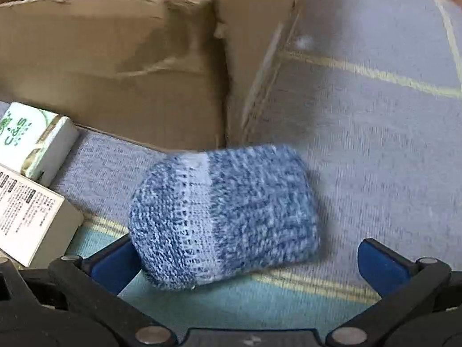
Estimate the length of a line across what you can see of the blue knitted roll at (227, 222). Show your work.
Physical size: about 5.2 cm
Endpoints: (211, 150), (240, 275)
Size in the image = sqrt((240 - 211)^2 + (275 - 150)^2) = 128 px
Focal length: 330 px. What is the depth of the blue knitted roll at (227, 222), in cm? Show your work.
Depth = focal length * physical size / size in the image = 330 * 5.2 / 128 = 13.4 cm
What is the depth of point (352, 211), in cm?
15.9
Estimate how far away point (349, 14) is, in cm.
25.1
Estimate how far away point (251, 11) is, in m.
0.118
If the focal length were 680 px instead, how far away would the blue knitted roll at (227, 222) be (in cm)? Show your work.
Depth = focal length * physical size / size in the image = 680 * 5.2 / 128 = 27.6 cm
